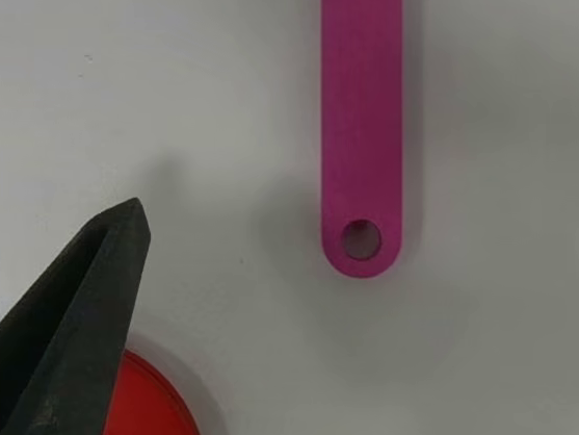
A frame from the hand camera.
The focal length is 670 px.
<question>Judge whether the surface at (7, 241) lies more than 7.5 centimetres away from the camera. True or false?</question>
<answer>true</answer>
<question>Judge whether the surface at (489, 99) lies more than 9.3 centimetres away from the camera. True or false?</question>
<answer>true</answer>
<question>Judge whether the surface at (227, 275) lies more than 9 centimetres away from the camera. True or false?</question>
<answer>true</answer>
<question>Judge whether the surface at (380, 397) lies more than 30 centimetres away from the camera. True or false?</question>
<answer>false</answer>
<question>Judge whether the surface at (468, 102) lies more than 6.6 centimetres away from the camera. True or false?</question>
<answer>true</answer>
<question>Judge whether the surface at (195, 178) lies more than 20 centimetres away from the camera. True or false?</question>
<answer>false</answer>
